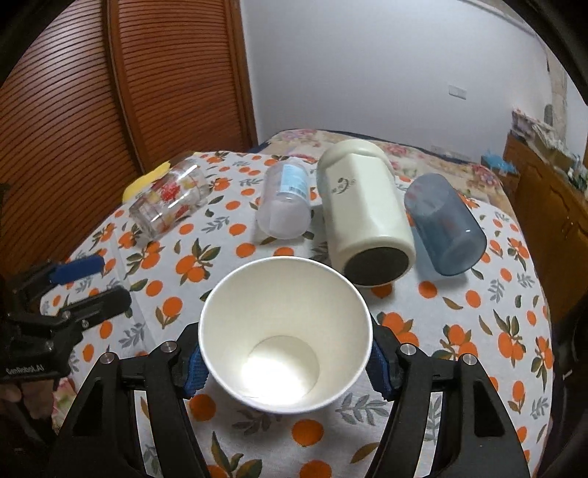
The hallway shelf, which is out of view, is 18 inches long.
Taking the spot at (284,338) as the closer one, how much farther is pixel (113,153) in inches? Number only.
17.7
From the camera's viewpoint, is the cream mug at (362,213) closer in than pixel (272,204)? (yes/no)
yes
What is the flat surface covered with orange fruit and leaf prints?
A table with a patterned tablecloth
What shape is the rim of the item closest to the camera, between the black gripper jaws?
Round
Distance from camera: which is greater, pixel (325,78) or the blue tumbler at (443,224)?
pixel (325,78)
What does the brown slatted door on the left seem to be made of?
Wood
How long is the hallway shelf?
The hallway shelf is 18 inches long.
